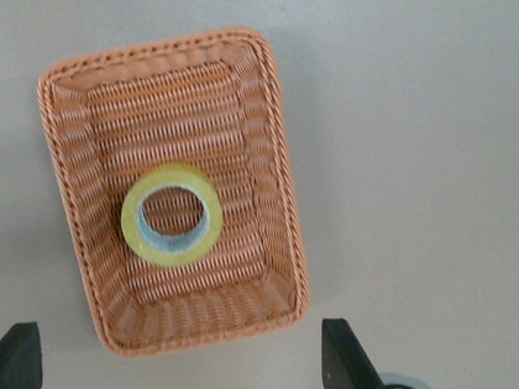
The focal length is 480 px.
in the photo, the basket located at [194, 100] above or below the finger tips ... above
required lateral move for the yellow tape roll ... left
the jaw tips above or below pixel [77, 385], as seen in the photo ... above
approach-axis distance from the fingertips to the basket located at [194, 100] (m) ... 0.396
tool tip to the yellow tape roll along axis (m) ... 0.365
